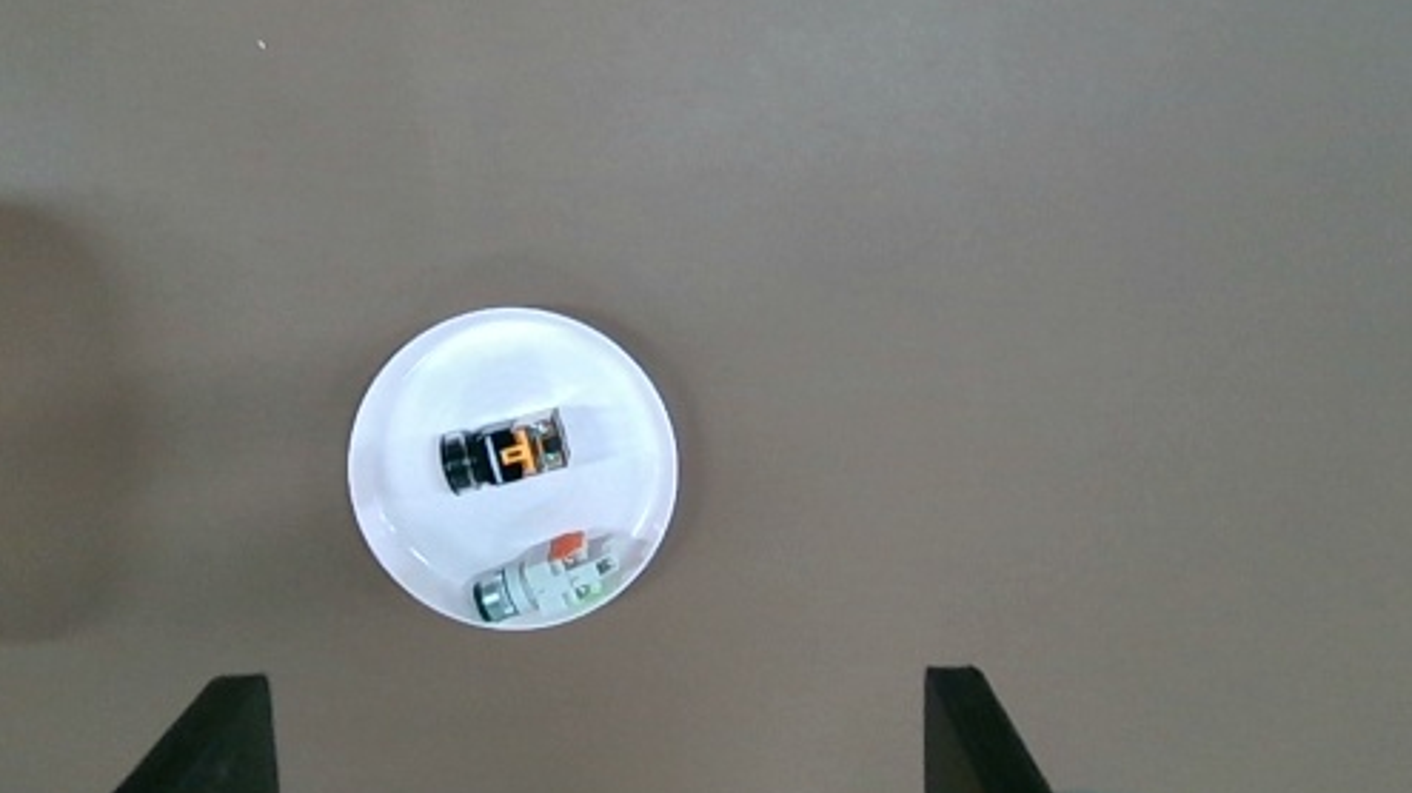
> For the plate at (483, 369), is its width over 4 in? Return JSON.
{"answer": true}
